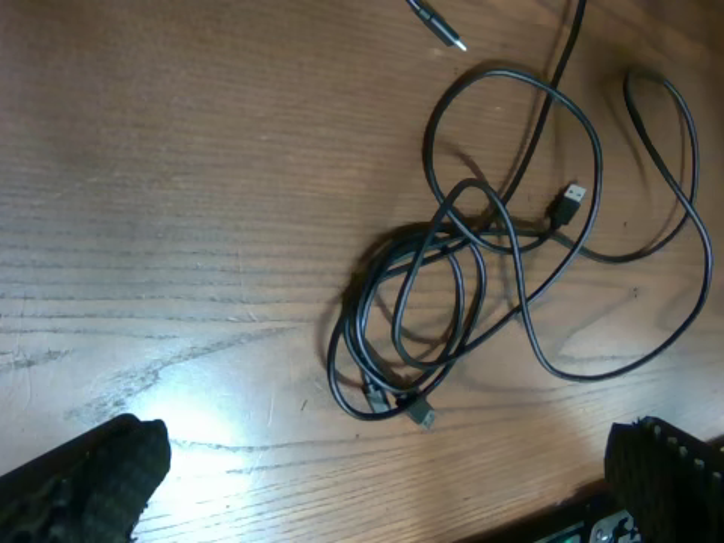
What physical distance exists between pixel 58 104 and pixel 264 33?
91mm

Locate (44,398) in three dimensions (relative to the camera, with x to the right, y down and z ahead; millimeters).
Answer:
(-141, 57, 224)

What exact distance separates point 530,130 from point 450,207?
0.267 ft

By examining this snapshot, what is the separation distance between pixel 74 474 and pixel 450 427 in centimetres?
30.0

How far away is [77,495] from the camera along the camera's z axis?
0.077 meters

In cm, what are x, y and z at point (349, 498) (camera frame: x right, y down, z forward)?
(-0.8, 14.8, 31.9)

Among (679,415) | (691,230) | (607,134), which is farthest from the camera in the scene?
(679,415)

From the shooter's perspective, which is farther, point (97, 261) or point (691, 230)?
point (691, 230)

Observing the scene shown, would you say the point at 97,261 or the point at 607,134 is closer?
the point at 97,261

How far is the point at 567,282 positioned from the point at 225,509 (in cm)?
27.7

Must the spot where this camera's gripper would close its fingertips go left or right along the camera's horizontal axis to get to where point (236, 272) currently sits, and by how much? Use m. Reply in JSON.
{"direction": "left", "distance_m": 0.067}

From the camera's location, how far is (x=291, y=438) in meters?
0.287

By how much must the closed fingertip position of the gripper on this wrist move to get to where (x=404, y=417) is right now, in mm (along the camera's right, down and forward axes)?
(24, 62, 227)

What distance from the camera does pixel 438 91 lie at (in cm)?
27.2

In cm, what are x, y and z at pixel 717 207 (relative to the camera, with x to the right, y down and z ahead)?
(32.7, -5.9, 42.9)

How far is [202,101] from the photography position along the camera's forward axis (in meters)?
0.222

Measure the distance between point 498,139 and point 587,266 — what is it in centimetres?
13.7

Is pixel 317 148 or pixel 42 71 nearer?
pixel 42 71

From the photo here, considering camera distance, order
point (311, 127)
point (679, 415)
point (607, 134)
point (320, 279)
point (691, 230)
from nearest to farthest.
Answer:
point (311, 127) → point (320, 279) → point (607, 134) → point (691, 230) → point (679, 415)

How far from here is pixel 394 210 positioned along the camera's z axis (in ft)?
0.915

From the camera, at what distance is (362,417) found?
30.1cm

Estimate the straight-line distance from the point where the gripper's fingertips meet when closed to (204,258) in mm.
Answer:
170

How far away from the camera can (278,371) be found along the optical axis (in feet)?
0.895

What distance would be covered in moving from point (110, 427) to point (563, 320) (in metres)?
0.347

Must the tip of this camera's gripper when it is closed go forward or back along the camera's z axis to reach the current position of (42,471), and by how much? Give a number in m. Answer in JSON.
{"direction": "back", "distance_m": 0.023}

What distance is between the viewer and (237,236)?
0.244 m

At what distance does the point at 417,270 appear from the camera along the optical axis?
0.924ft
